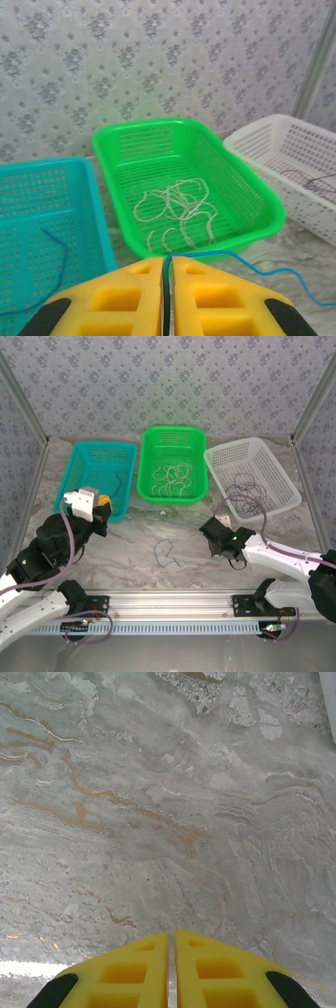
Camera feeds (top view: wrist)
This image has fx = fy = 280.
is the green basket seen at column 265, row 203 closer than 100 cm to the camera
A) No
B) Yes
B
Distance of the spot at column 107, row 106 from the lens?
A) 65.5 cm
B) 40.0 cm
A
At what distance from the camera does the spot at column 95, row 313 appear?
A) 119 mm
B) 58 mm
B
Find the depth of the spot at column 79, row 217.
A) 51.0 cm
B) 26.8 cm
A
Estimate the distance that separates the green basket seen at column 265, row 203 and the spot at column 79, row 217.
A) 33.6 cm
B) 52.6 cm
A
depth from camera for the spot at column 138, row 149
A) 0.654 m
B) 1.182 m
A
